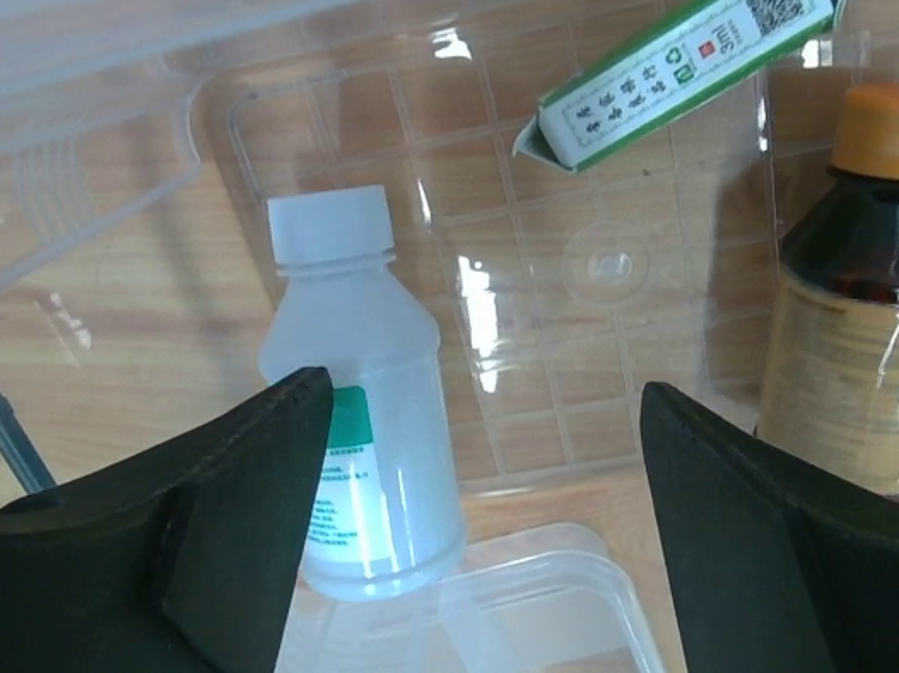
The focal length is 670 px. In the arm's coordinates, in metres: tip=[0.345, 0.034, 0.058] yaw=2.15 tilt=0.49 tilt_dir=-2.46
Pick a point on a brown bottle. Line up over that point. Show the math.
Brown bottle: at (891, 270)
Where the gripper would land: (494, 310)
Error right in the picture ≈ 0.086 m
Error up in the picture ≈ 0.030 m
Picture right, in the arm's axes = (cos(yaw), sin(yaw)) = (cos(2.15), sin(2.15)) = (-0.547, 0.837)
Picture up, in the arm's axes = (-sin(yaw), cos(yaw)) = (-0.837, -0.547)
Move = error right · picture right + error up · picture up = 0.086 · (-0.547, 0.837) + 0.030 · (-0.837, -0.547) = (-0.072, 0.056) m
New position = tip + move = (0.345, 0.034) + (-0.072, 0.056) = (0.273, 0.090) m
Distance to move = √((-0.072)² + 0.056²) = 0.091 m
Lined up already (within 0.02 m)? 0.091 ≥ 0.02, so no
